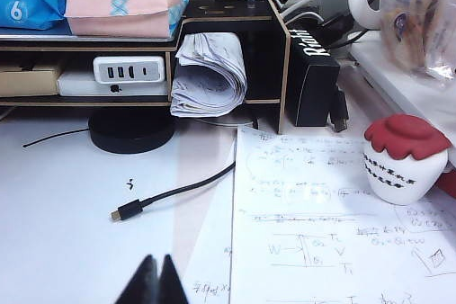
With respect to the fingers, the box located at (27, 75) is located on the left.
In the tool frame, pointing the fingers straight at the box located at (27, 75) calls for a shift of 7.6 inches to the left and 5.4 inches down.
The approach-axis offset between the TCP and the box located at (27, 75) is 13.7 inches.
